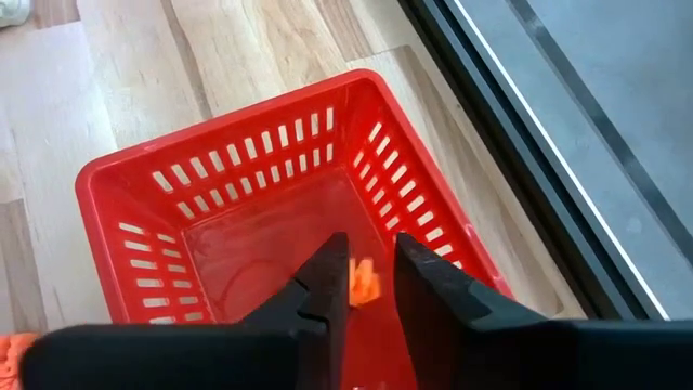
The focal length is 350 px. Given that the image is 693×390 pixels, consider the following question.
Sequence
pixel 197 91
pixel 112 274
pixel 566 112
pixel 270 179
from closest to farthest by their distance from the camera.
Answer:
pixel 112 274 → pixel 270 179 → pixel 197 91 → pixel 566 112

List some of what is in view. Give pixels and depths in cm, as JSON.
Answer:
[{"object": "small orange trinket", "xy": [364, 281], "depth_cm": 16.3}]

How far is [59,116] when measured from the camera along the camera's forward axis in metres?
0.18

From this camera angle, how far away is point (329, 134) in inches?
6.21

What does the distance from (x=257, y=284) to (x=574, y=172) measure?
0.19 meters

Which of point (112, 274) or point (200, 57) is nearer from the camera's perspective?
point (112, 274)

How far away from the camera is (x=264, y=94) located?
0.20m

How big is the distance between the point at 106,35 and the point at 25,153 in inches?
3.04

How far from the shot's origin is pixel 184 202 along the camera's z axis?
148mm

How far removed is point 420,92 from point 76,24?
0.652 ft

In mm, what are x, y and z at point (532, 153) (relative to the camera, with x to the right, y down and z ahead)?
(99, -22, 187)

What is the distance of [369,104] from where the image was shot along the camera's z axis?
14.4 cm

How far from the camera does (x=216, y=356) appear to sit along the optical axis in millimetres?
35

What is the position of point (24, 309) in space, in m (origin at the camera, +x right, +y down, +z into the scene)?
(-0.135, 0.049, 0.148)

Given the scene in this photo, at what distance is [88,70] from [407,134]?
17.6 cm

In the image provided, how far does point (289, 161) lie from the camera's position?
173 millimetres

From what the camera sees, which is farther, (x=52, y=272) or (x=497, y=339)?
(x=52, y=272)

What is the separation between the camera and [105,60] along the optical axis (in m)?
0.19
